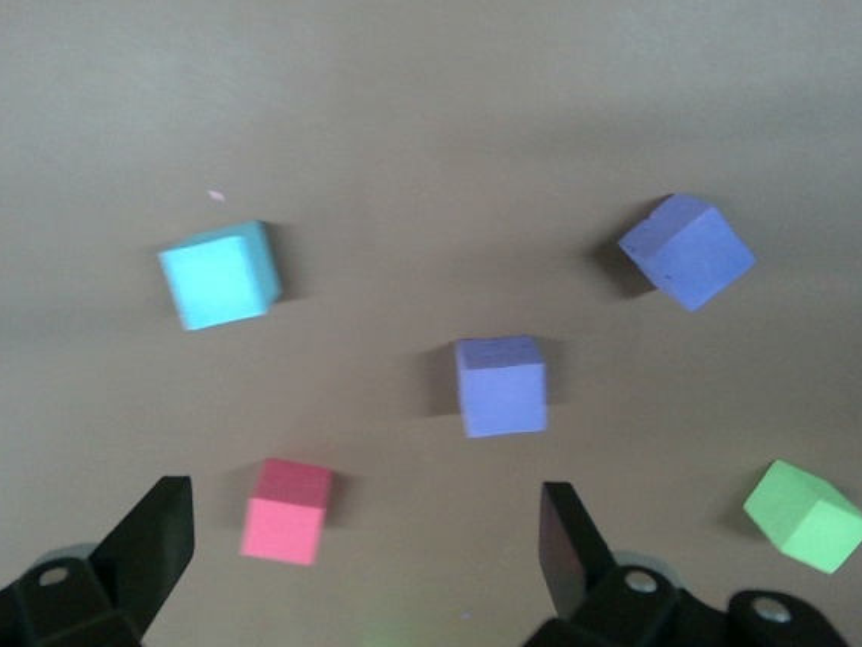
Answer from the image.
**Width across the red cube at (287, 511), please.**
6.5 cm

**Of the two, the green block and the light-blue cube at (221, 276), which one is farther back?**
The green block

**distance from camera to the red cube at (287, 511)?**
49.2 cm

